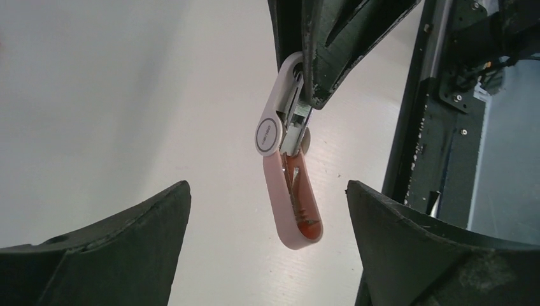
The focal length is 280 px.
Where along the depth axis is the surface at x=432, y=283, counting from the camera?
~7.1 cm

checking depth order, the surface at x=356, y=92 or the surface at x=251, y=147 nearer the camera?
the surface at x=251, y=147

Is the camera more than 48 cm away from the surface at x=73, y=86? Answer yes or no.
no

depth check: the surface at x=123, y=116 beyond the surface at x=400, y=211? Answer yes or no.
yes

What's the camera's distance to the surface at x=369, y=180?
~36.8 cm

